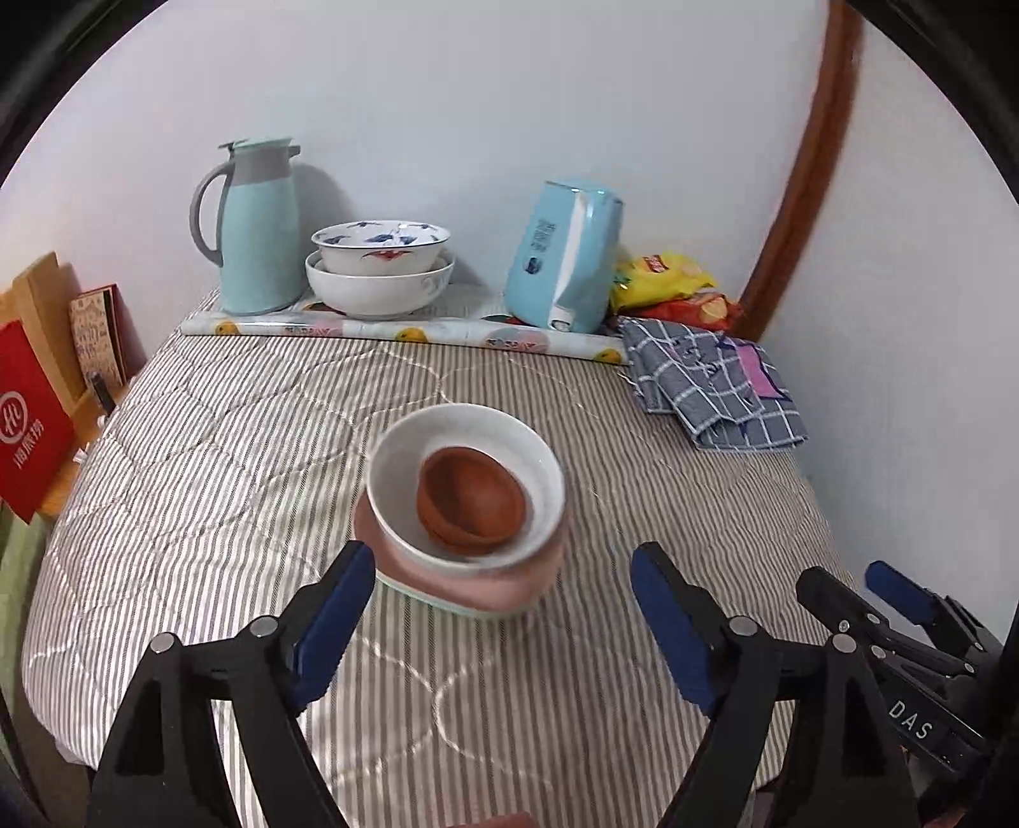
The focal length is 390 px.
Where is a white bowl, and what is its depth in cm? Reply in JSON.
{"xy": [422, 432], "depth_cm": 26.0}
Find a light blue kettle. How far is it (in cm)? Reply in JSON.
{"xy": [564, 265], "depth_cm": 43.1}
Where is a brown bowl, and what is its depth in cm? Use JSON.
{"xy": [472, 504], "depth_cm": 25.6}
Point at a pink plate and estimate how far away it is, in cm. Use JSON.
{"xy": [511, 590], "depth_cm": 23.1}
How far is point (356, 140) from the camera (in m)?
0.401
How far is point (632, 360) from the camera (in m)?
0.457
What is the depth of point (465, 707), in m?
0.204
